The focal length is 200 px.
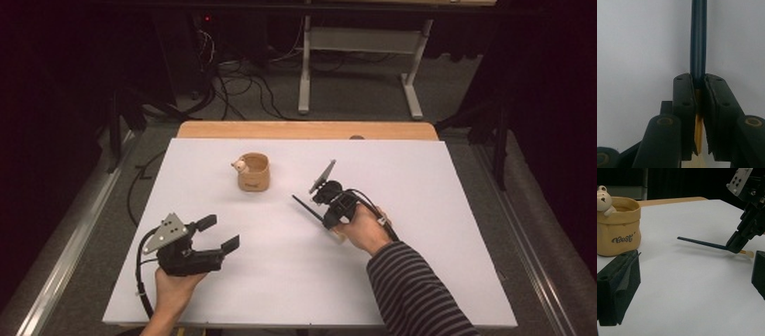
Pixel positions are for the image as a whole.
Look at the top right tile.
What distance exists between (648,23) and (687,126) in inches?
2.76

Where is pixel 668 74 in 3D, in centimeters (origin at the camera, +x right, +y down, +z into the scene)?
(-0.8, -0.5, 12.0)

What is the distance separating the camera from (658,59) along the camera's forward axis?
0.389 ft

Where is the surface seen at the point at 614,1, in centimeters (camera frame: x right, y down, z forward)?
(-3.9, -4.8, 11.6)

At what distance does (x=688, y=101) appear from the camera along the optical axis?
7.7 centimetres

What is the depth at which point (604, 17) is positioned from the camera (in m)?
0.116

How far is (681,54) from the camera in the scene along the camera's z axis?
11.8 centimetres

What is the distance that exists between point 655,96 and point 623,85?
2.0 cm

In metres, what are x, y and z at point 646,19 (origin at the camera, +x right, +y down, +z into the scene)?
(-0.020, -0.038, 0.117)

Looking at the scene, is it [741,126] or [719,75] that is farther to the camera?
[719,75]

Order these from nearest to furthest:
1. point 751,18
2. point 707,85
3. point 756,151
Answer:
point 756,151 < point 707,85 < point 751,18

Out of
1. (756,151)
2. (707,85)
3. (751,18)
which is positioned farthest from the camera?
(751,18)

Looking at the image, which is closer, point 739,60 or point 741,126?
point 741,126

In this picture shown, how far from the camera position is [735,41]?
118 mm

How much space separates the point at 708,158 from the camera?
0.352ft

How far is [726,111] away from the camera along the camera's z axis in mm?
71

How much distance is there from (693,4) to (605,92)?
7.3cm

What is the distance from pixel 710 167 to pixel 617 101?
0.066m

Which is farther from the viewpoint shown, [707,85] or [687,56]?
[687,56]

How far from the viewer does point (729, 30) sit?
11.7 centimetres

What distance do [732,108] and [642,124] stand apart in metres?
0.068

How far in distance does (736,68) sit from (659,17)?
0.178 ft

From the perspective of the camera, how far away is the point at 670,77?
12.0 cm
